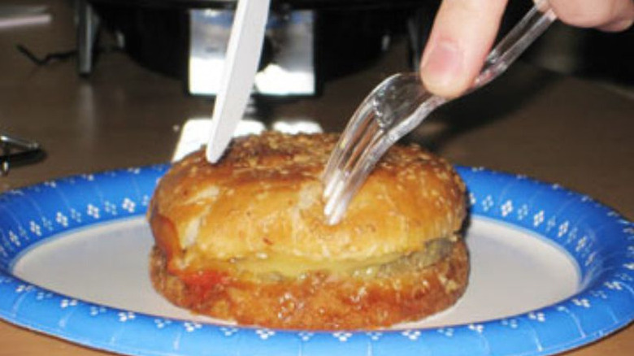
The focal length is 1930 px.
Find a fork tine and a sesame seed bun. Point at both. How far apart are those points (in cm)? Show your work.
Fork tine: at (349, 143), depth ≈ 62.8 cm
Sesame seed bun: at (292, 245), depth ≈ 61.7 cm
Gap in the image plane ≈ 3.8 cm
Depth gap = 62.8 − 61.7 = 1.1 cm
Total distance = √(gap in the image plane² + depth gap²) = √(3.8² + 1.1²) = 4.0 cm
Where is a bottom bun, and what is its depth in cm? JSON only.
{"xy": [323, 296], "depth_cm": 62.4}
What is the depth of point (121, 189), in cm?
73.3
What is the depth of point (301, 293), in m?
0.623
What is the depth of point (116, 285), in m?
0.653
